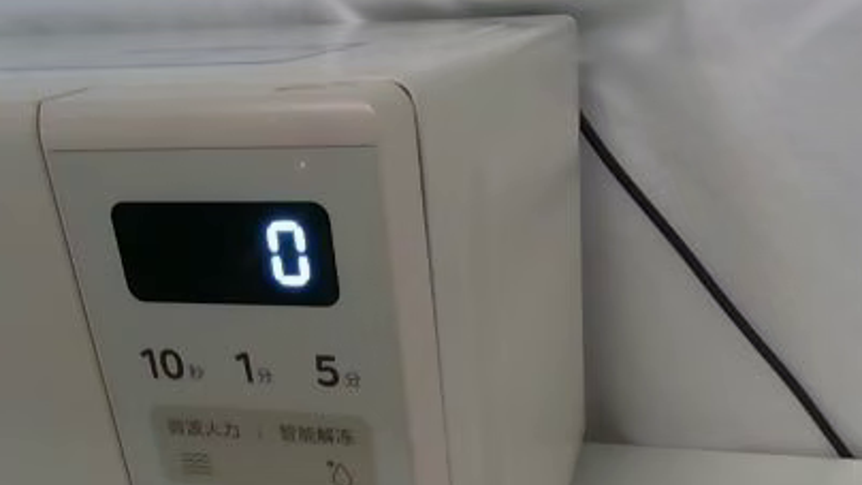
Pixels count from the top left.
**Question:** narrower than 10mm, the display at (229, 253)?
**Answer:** no

